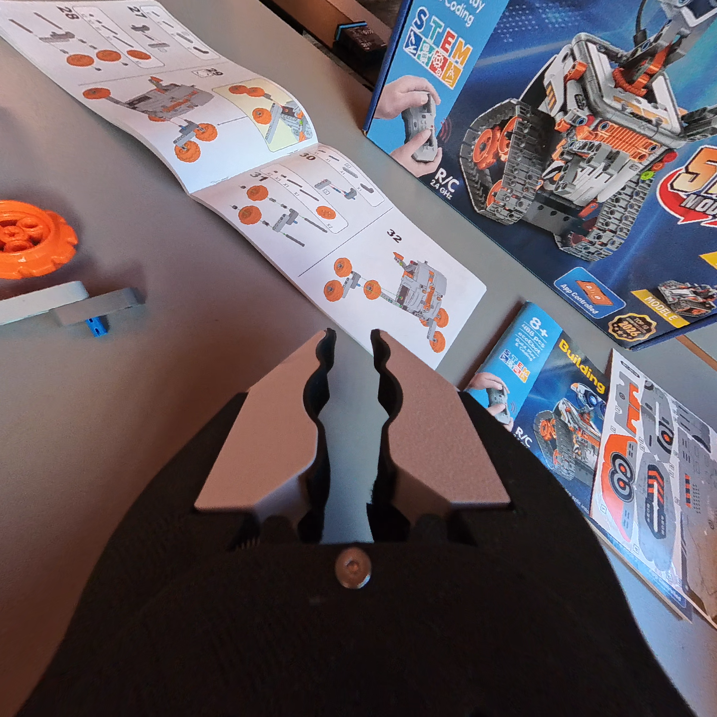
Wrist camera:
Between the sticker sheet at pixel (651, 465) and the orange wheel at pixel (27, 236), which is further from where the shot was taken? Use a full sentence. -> In this photo, of the orange wheel at pixel (27, 236) and the sticker sheet at pixel (651, 465), the more distant one is the sticker sheet.
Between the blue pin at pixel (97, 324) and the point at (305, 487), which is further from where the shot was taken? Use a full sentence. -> In this photo, of the point at (305, 487) and the blue pin at pixel (97, 324), the more distant one is the blue pin at pixel (97, 324).
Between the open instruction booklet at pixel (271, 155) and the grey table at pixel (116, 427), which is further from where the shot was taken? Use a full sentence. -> In this photo, of the grey table at pixel (116, 427) and the open instruction booklet at pixel (271, 155), the more distant one is the open instruction booklet.
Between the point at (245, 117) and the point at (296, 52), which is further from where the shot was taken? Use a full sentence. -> In this photo, of the point at (296, 52) and the point at (245, 117), the more distant one is the point at (296, 52).
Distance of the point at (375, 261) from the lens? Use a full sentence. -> From where the picture was taken, the point at (375, 261) is about 21.5 cm away.
